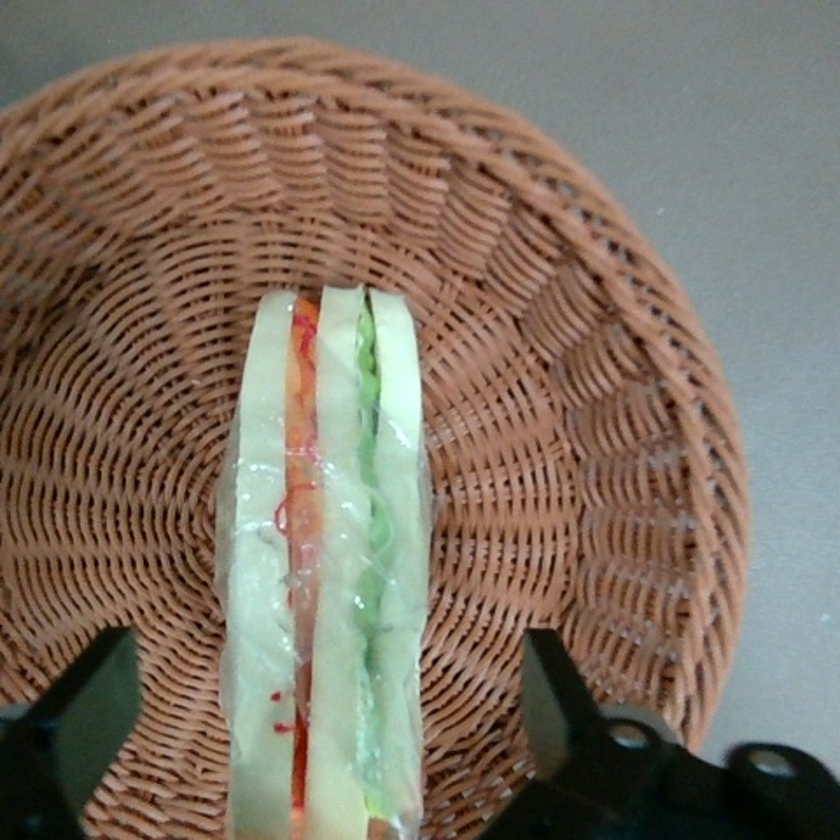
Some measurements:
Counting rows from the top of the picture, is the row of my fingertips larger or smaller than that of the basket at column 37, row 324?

larger

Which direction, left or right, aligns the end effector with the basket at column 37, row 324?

left

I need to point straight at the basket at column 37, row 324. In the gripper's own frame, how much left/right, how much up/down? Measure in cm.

left by 11.2 / up by 7.6

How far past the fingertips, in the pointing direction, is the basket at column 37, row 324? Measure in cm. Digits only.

9.3

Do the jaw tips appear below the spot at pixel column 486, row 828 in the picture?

no

